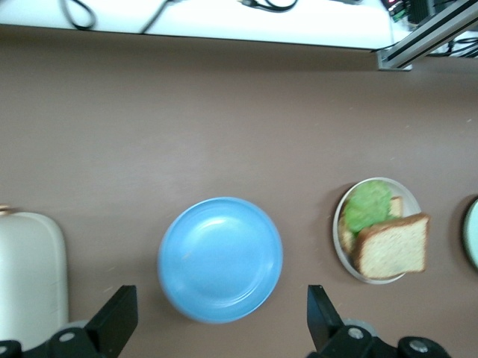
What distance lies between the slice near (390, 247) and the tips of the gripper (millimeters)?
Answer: 450 mm
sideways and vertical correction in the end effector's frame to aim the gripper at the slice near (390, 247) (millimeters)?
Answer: 277 mm right; 86 mm down
